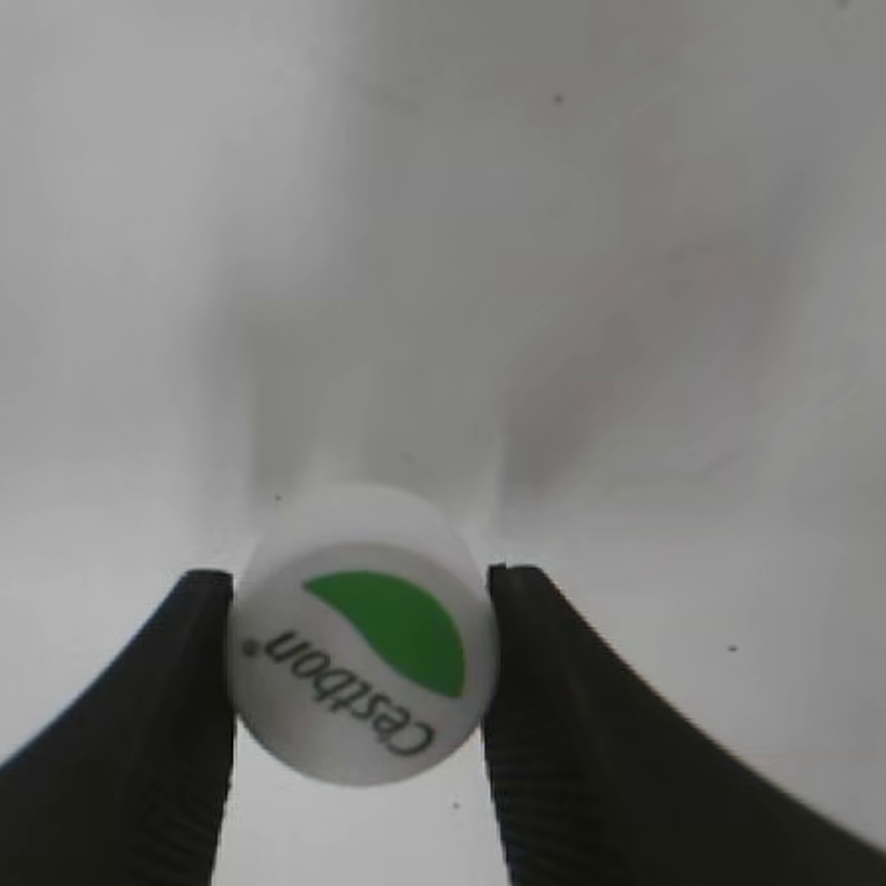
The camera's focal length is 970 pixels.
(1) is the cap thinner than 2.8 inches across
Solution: yes
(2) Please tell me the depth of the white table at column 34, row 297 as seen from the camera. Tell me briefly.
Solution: Roughly 5.3 inches from the viewpoint.
